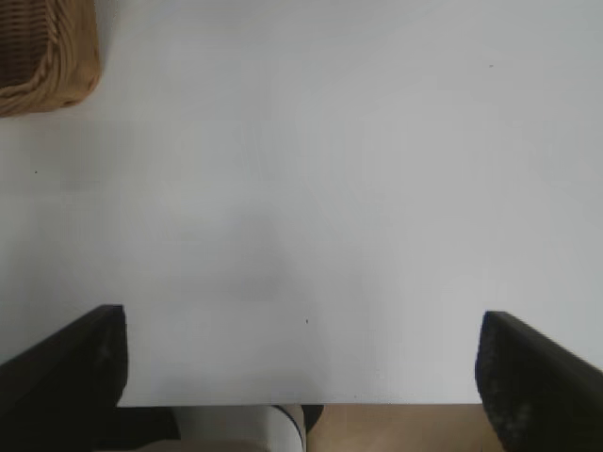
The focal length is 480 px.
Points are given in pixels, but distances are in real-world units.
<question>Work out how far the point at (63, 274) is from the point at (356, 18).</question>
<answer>25.7 centimetres.</answer>
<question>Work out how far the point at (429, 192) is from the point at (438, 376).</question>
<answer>11.6 centimetres.</answer>
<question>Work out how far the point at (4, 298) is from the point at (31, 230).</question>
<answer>4.7 centimetres.</answer>
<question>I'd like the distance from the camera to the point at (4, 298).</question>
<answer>31.5 centimetres.</answer>
